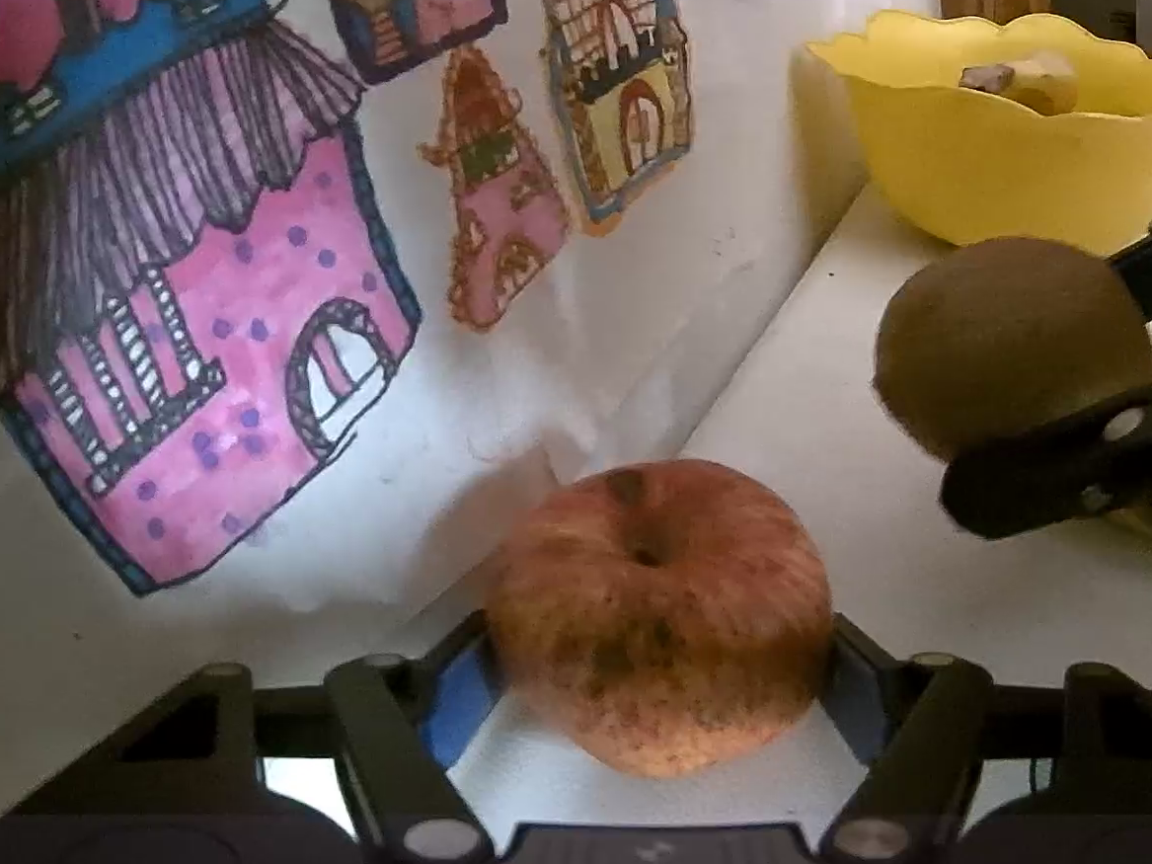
Hey, how wide's the speckled red apple near (658, 616)?
Options: 6.2cm | 3.6cm
6.2cm

If I'm looking through this camera, how far away is the speckled red apple near (658, 616)?
Options: 25.1cm | 11.5cm
11.5cm

